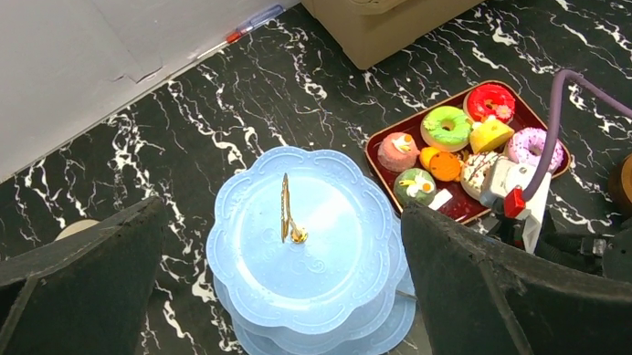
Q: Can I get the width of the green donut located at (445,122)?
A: 2.5 inches
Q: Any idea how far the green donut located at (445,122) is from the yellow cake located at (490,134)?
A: 2.6 inches
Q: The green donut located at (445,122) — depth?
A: 22.2 inches
